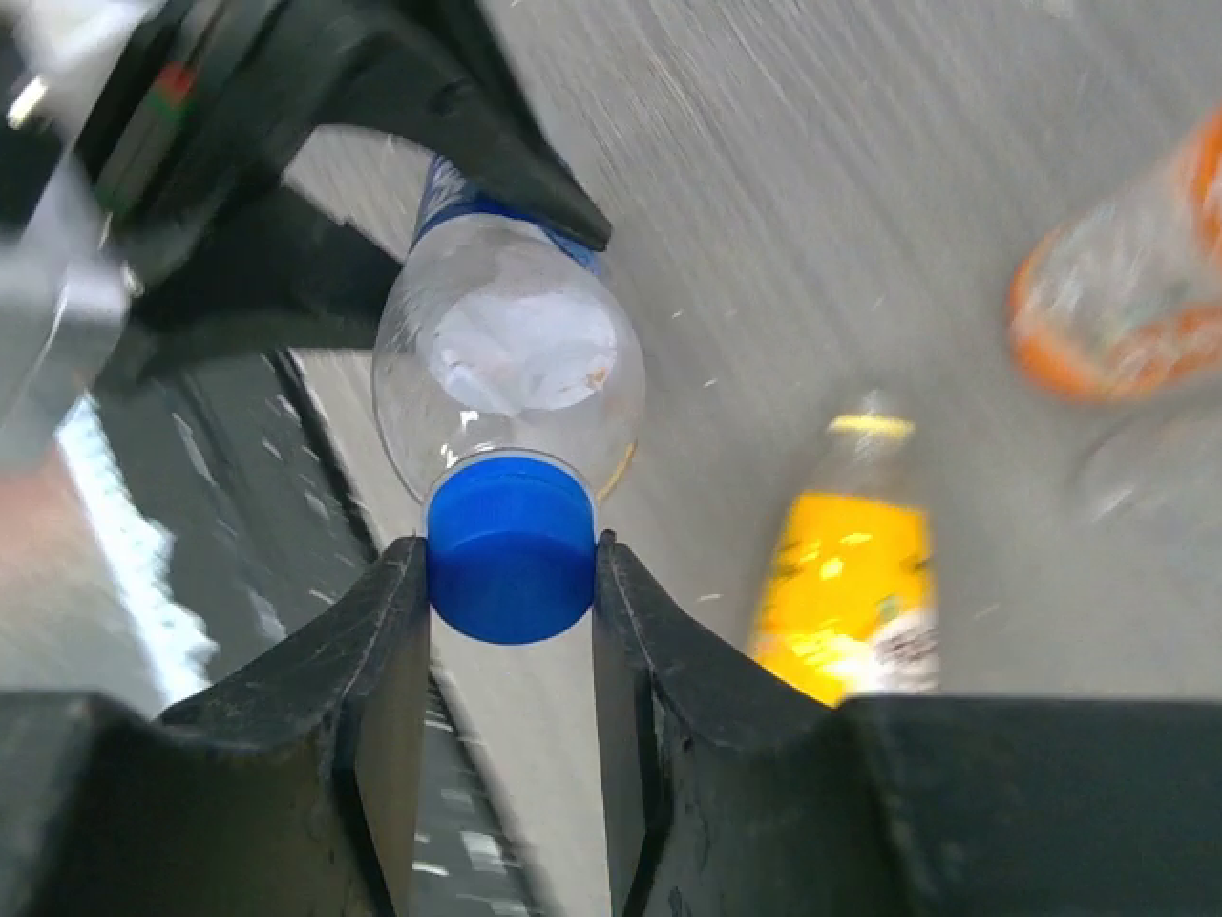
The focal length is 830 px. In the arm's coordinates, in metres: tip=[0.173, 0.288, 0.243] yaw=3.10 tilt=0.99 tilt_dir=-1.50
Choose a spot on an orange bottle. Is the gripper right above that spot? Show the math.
Orange bottle: pixel (1175, 287)
Where the gripper would land: (512, 554)
Offset right in the picture ≈ 0.167 m
Offset up in the picture ≈ 0.072 m
Picture right, in the arm's axes = (cos(yaw), sin(yaw)) = (cos(3.10), sin(3.10)) = (-0.999, 0.042)
Picture up, in the arm's axes = (-sin(yaw), cos(yaw)) = (-0.042, -0.999)
Move = offset right * picture right + offset up * picture up = 0.167 * (-0.999, 0.042) + 0.072 * (-0.042, -0.999) = (-0.170, -0.065) m
New position = tip + move = (0.173, 0.288) + (-0.170, -0.065) = (0.003, 0.223) m
Length of the move = sqrt((-0.170)^2 + (-0.065)^2) = 0.182 m
Lined up (within 0.02 m)? 0.182 >= 0.02, so no
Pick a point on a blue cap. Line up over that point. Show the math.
Blue cap: pixel (510, 507)
Where the gripper would land: (512, 554)
Offset right in the picture ≈ 0.003 m
Offset up in the picture ≈ 0.007 m
Picture right, in the arm's axes = (cos(yaw), sin(yaw)) = (cos(3.10), sin(3.10)) = (-0.999, 0.042)
Picture up, in the arm's axes = (-sin(yaw), cos(yaw)) = (-0.042, -0.999)
Move = offset right * picture right + offset up * picture up = 0.003 * (-0.999, 0.042) + 0.007 * (-0.042, -0.999) = (-0.003, -0.007) m
New position = tip + move = (0.173, 0.288) + (-0.003, -0.007) = (0.170, 0.281) m
Length of the move = sqrt((-0.003)^2 + (-0.007)^2) = 0.008 m
Lined up before the move (within 0.02 m)? 0.008 < 0.02, so yes
